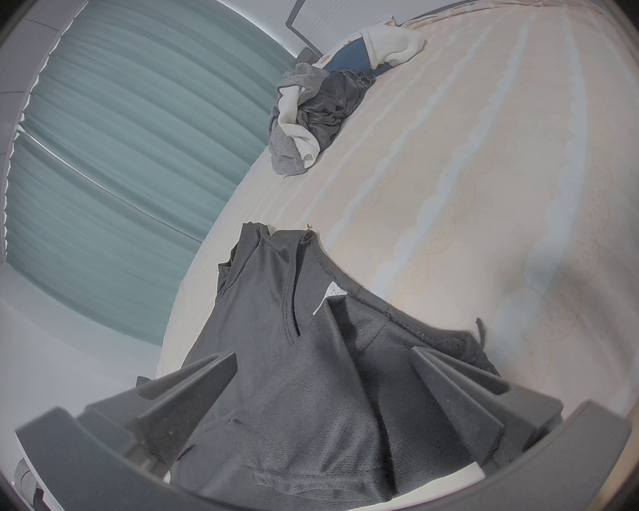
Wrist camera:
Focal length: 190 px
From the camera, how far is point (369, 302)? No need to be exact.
Its depth is about 5 inches.

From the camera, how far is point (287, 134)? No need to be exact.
Its depth is about 12 inches.

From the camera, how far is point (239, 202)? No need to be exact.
Its depth is about 28 inches.

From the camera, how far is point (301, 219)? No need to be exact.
Its depth is about 10 inches.

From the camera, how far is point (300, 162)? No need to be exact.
Its depth is about 12 inches.

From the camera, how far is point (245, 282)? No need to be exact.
Its depth is about 11 inches.

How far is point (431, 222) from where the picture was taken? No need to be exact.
Close to 5 inches.

